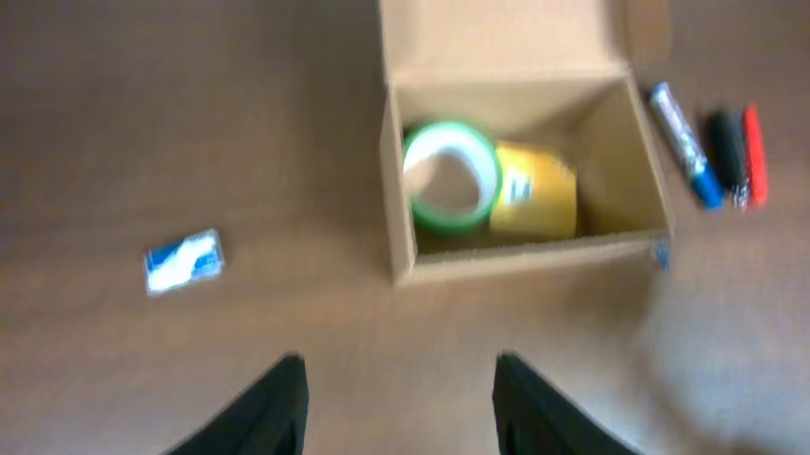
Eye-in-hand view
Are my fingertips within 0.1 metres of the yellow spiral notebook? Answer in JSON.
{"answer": false}

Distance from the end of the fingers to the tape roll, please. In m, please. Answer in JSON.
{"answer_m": 0.287}

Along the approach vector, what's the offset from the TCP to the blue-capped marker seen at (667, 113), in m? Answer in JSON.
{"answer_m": 0.360}

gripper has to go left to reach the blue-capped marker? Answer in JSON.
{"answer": false}

